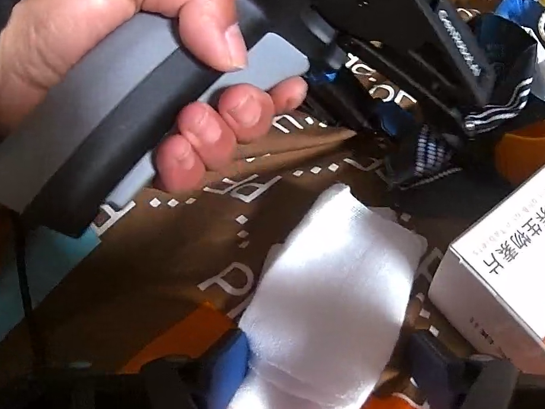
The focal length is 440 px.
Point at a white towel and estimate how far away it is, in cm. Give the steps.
Location: (321, 322)
Opposite edges: (256, 289), (390, 355)
Apparent size = √((390 - 256)² + (355 - 289)²) = 149 px
Actual size ≈ 5.4 cm
Distance = focal length × actual size / apparent size = 440 × 5.4 / 149 = 15.9 cm
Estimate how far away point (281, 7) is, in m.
0.144
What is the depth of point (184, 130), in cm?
13.6
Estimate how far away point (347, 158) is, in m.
0.238
